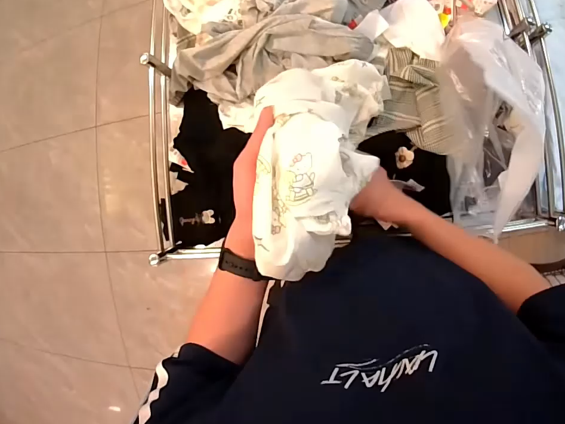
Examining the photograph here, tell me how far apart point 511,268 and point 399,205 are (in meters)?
0.17

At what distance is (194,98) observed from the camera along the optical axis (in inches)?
28.80

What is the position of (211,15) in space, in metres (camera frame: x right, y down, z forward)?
(-0.146, -0.379, 0.633)

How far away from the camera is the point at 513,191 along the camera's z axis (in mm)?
448

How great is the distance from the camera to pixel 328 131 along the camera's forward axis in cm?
31.1

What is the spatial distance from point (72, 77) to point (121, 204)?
77.5 centimetres

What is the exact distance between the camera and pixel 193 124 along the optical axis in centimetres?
73.2

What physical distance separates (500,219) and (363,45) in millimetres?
360

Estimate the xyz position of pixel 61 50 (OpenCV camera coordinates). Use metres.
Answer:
(-1.293, -0.880, 1.672)

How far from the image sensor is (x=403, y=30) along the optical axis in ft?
1.95

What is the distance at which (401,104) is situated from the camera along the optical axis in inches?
23.80

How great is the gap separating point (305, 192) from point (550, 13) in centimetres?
77.2

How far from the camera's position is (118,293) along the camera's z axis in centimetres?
161.1

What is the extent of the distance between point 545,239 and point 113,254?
196.9 centimetres

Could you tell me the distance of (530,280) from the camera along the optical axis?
0.37m

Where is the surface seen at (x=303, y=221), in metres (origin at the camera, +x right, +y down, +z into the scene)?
(0.018, 0.008, 0.321)

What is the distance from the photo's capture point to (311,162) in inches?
12.33
